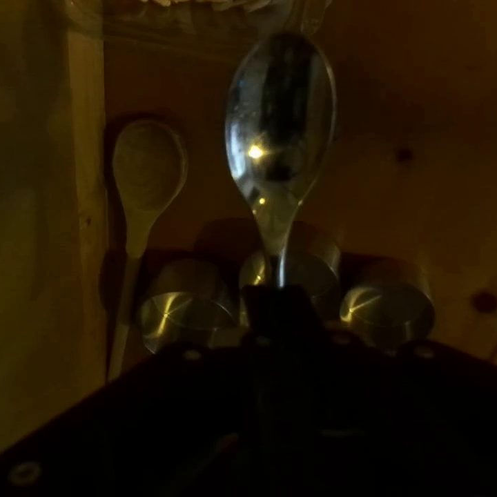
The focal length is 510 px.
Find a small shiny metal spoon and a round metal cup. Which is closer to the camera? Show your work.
Small shiny metal spoon: pixel (278, 132), depth ~ 15.3 cm
Round metal cup: pixel (186, 313), depth ~ 39.6 cm
Comparison: 15.3 < 39.6
Answer: small shiny metal spoon
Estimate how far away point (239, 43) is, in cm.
30.2
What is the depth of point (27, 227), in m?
0.31
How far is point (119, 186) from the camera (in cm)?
37.5
